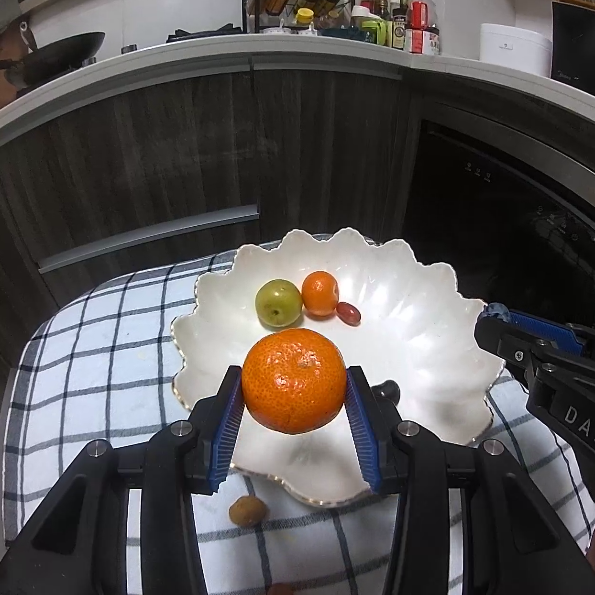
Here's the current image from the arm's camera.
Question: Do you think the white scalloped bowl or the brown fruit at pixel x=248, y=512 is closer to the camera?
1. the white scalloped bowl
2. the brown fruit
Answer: 2

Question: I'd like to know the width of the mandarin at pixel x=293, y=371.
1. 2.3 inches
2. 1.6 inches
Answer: 2

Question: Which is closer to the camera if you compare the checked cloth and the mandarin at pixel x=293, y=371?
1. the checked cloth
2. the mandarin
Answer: 2

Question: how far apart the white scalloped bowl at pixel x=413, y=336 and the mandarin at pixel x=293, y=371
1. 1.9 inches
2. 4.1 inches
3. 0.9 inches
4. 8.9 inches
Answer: 4

